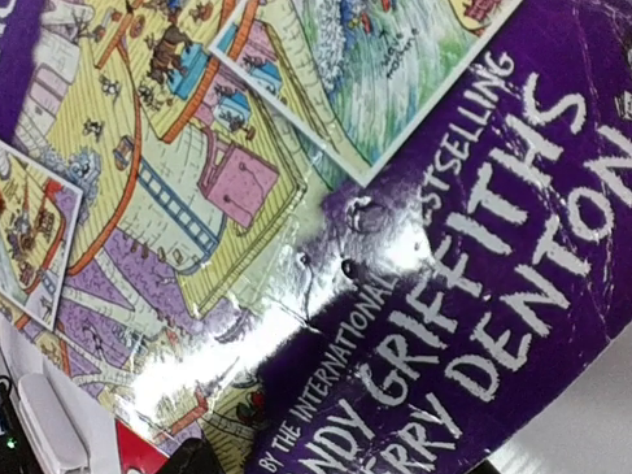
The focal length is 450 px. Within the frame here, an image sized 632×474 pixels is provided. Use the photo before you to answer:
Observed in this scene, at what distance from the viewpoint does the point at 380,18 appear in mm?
60

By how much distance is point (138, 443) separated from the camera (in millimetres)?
188

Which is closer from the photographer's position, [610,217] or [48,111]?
[610,217]

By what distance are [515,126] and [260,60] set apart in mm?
40

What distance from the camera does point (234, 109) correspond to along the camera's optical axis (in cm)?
6.9

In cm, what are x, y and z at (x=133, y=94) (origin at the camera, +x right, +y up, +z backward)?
(-3.4, 2.6, -7.5)

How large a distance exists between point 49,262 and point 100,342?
0.022 metres

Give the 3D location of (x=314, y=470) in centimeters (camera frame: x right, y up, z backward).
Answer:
(-0.1, -4.8, -8.3)

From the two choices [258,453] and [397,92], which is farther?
[258,453]

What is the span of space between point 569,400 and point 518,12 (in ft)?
0.281

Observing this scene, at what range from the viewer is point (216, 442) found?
0.286 feet

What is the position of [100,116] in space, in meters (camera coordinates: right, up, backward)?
(-0.042, 0.023, -0.078)

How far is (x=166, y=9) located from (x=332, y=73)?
0.034m

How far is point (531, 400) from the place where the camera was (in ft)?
0.211

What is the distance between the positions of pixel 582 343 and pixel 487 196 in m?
0.028

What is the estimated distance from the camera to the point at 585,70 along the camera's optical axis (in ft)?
0.172

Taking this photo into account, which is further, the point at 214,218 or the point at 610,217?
the point at 214,218

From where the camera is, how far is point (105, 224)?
8.3cm

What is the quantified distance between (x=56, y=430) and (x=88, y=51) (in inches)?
12.79

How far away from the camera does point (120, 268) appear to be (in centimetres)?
8.5

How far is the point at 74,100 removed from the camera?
0.261 ft
